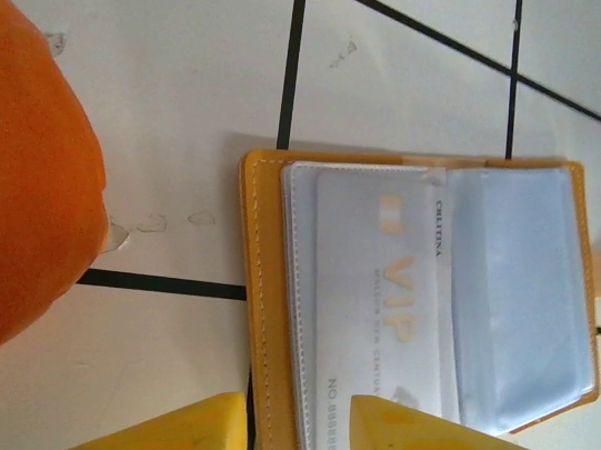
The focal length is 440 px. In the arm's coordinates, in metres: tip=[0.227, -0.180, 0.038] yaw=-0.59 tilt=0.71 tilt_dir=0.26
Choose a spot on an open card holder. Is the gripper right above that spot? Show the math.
Open card holder: at (267, 321)
Spot straight below the gripper: (242, 386)
Error right in the picture ≈ 0.005 m
Error up in the picture ≈ 0.018 m
Picture right, in the arm's axes = (cos(yaw), sin(yaw)) = (cos(-0.59), sin(-0.59)) = (0.831, -0.556)
Picture up, in the arm's axes = (-sin(yaw), cos(yaw)) = (0.556, 0.831)
Move = error right × picture right + error up × picture up = 0.005 × (0.831, -0.556) + 0.018 × (0.556, 0.831) = (0.014, 0.012) m
New position = tip + move = (0.227, -0.180) + (0.014, 0.012) = (0.241, -0.168) m
Distance to move = √(0.014² + 0.012²) = 0.018 m
Lined up (within 0.02 m)? 0.018 < 0.02, so yes
